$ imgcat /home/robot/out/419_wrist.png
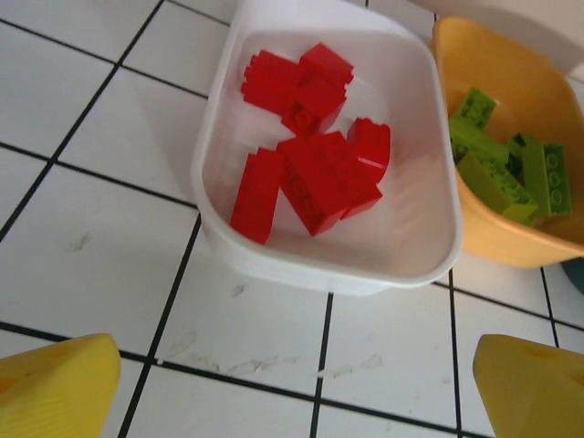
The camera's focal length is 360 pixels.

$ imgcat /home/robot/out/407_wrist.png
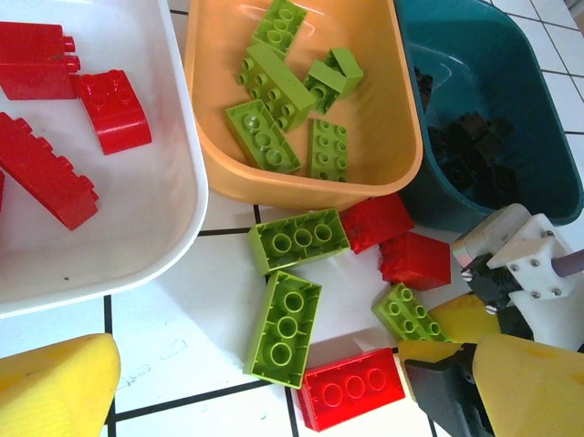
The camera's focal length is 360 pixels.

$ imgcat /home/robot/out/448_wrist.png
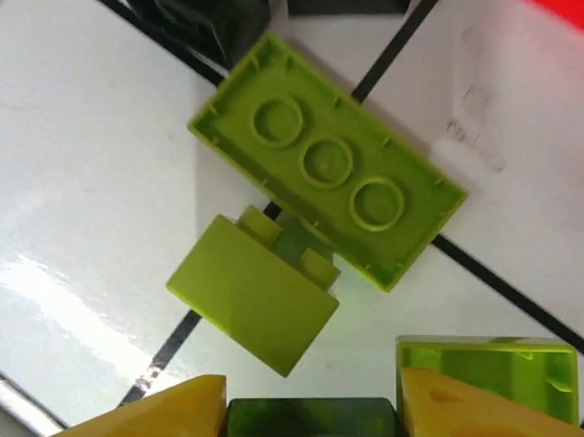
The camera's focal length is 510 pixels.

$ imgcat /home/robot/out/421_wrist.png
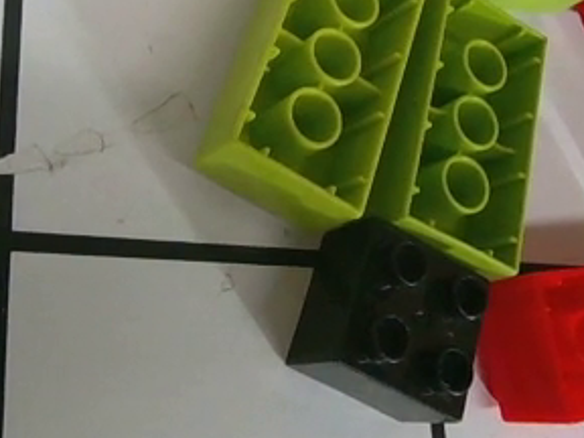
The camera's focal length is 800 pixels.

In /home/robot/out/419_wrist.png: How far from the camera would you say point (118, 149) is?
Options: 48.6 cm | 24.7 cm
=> 24.7 cm
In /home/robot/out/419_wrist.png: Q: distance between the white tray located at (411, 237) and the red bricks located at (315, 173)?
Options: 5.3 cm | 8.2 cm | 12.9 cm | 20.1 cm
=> 8.2 cm
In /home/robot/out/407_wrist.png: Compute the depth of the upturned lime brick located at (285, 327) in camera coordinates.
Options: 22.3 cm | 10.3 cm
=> 22.3 cm
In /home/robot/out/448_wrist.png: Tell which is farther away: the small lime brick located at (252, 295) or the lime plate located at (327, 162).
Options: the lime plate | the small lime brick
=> the lime plate
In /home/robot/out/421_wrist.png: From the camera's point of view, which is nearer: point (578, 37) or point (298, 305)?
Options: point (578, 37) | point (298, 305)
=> point (298, 305)
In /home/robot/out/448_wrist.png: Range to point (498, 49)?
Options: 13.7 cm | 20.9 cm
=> 13.7 cm
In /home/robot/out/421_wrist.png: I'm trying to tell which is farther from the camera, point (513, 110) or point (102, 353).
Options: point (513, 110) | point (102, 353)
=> point (513, 110)
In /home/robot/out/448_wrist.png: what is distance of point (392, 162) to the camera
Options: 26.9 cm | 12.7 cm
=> 12.7 cm
